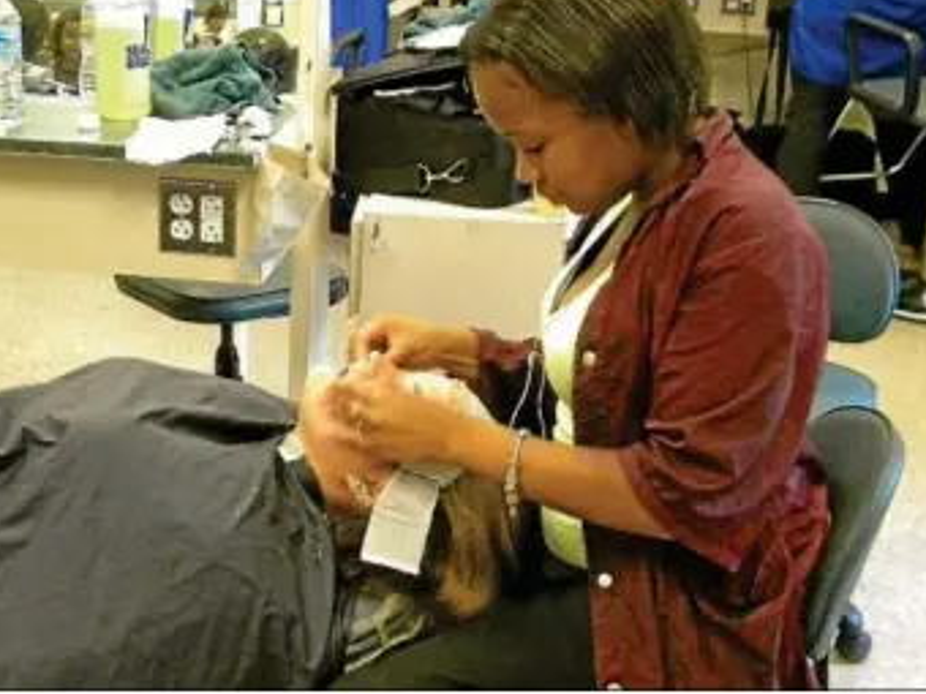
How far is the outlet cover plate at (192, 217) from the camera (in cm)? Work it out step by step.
Endpoints: (158, 217), (236, 217)
Actual size ≈ 11.5 cm
Size in the image = 236 − 158 = 78 px
Focal length ≈ 1490 px
Distance from the camera = focal length × actual size / size in the image = 1490 × 11.5 / 78 = 219.7 cm
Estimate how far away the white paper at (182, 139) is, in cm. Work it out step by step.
Endpoints: (125, 142), (222, 138)
Actual size ≈ 14.1 cm
Size in the image = √((222 − 125)² + (142 − 138)²) = 97 px
Distance from the camera = focal length × actual size / size in the image = 1490 × 14.1 / 97 = 216.6 cm
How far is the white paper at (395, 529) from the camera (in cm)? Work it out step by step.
Endpoints: (411, 472), (388, 569)
Actual size ≈ 10.1 cm
Size in the image = √((411 − 388)² + (569 − 472)²) = 100 px
Distance from the camera = focal length × actual size / size in the image = 1490 × 10.1 / 100 = 150.5 cm
